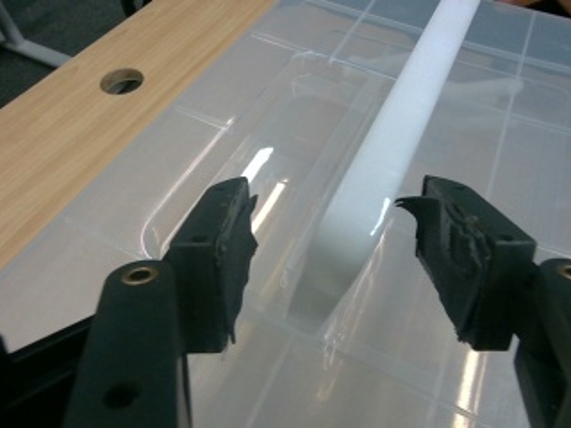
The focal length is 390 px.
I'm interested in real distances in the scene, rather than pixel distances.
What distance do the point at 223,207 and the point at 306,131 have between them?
0.326m

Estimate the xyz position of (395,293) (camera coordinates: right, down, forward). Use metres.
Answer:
(0.087, 0.063, 0.302)

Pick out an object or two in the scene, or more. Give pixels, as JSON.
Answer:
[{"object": "white handle bar", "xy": [393, 141]}]

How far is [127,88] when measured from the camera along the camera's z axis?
459 mm

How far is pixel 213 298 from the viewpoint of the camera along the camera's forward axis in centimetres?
8.1

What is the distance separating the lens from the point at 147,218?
0.350 metres

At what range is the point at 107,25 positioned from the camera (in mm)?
1704

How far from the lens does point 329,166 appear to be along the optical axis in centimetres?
37.7

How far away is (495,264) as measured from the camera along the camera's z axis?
76 mm

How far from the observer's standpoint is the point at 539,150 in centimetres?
37.9

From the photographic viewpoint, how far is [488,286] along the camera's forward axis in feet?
0.255

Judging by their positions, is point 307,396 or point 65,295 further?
point 65,295

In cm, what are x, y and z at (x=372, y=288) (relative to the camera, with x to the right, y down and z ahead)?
(6.9, 5.9, 30.5)

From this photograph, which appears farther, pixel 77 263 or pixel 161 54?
pixel 161 54

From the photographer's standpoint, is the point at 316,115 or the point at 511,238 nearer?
the point at 511,238

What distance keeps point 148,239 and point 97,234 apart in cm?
4.6

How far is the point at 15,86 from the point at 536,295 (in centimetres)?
182.8

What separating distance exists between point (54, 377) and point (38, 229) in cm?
33.0
